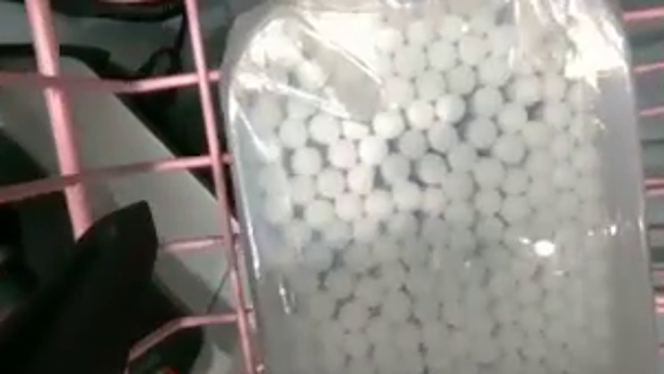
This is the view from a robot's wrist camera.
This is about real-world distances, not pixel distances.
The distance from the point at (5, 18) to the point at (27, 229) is 33.8 centimetres.
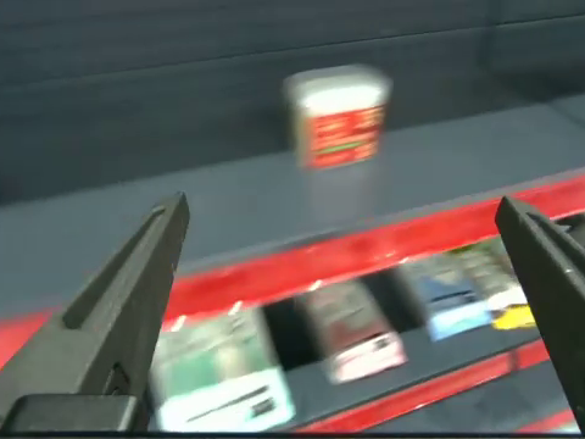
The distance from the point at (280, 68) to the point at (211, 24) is 11.0 centimetres.
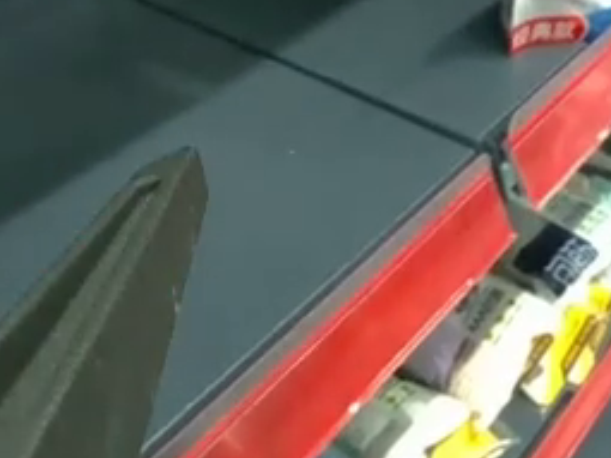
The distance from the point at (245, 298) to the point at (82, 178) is 12.1 centimetres.
